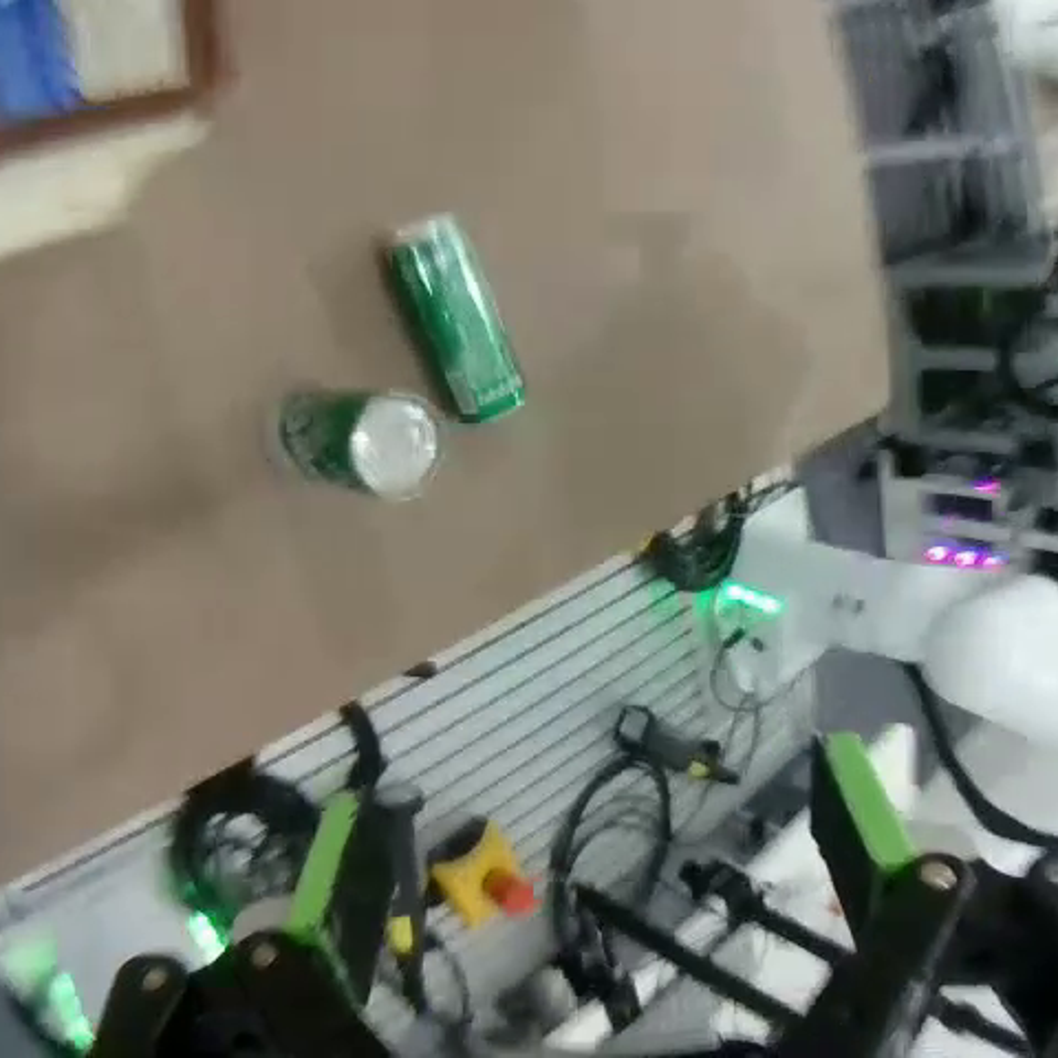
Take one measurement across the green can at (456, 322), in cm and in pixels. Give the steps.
Real size: about 14.0 cm
Edge pixels: (416, 223), (494, 417)
Size in pixels = sqrt((494 - 416)^2 + (417 - 223)^2) = 209 px
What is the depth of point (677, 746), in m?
0.898
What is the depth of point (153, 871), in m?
0.525
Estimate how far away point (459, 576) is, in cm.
59.5
